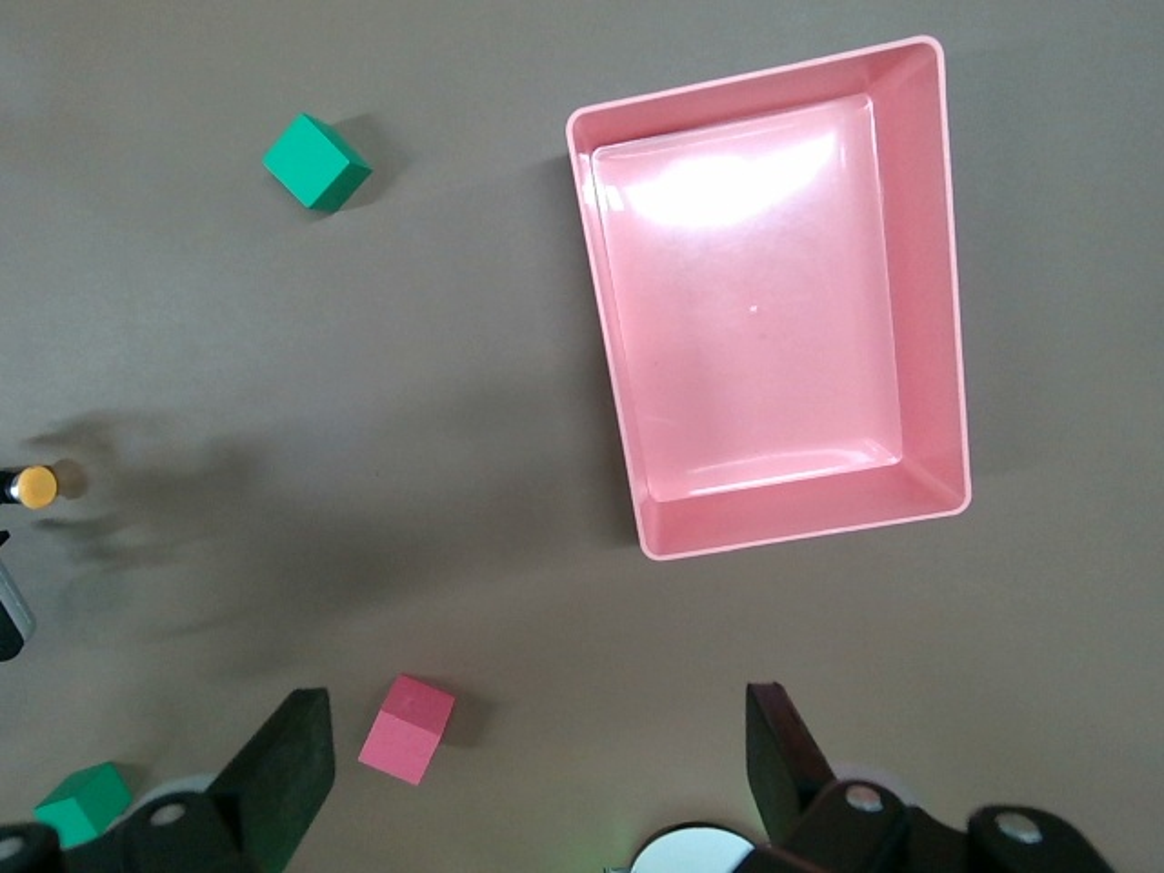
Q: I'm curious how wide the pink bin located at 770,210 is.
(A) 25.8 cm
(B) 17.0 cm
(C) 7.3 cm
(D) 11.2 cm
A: (A)
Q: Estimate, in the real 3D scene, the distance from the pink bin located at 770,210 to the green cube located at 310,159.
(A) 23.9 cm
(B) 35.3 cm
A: (B)
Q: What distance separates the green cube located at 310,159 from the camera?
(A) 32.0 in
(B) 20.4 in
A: (B)
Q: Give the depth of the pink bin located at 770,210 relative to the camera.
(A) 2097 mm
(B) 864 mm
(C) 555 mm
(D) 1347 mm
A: (C)
